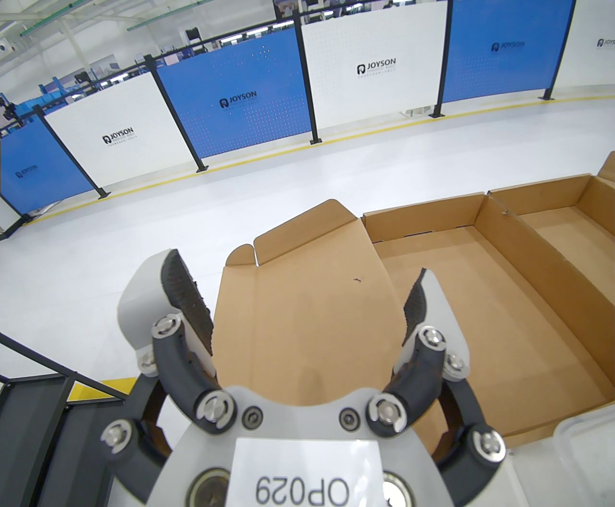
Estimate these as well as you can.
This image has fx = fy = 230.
Along the camera's viewing axis, point (141, 216) is 2.2 meters out.
The distance separating point (66, 243) and point (223, 48) is roughly 2.5 meters.
Between point (74, 175) and point (467, 37), the distance is 4.6 meters.
The camera sees point (66, 243) at a depth of 2.2 meters.
The camera is separated from point (467, 37) by 2.0 meters.
Of point (223, 48) and point (74, 175), the one sitting further away is point (74, 175).
